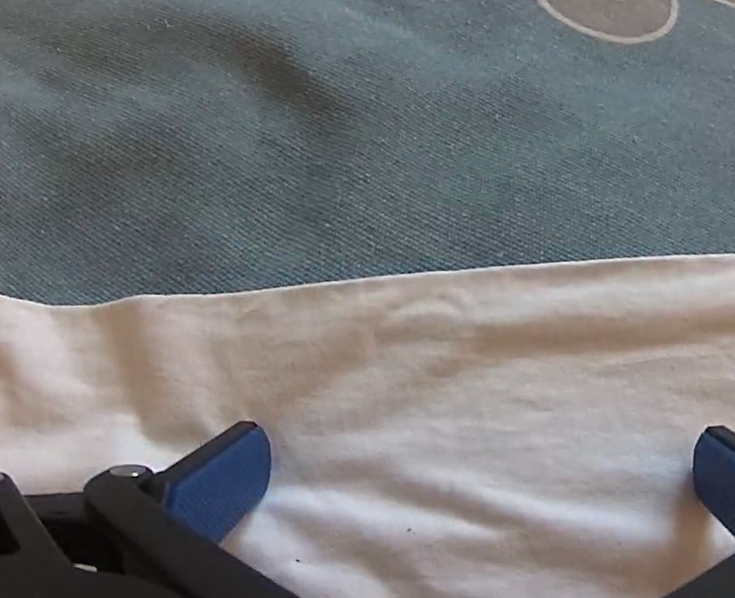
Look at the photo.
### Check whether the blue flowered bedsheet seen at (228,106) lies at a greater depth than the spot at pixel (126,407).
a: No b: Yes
b

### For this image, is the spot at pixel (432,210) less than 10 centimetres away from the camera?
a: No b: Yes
a

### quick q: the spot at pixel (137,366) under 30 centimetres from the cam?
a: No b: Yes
b

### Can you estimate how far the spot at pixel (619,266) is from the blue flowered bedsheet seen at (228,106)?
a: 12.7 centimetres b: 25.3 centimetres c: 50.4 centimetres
a

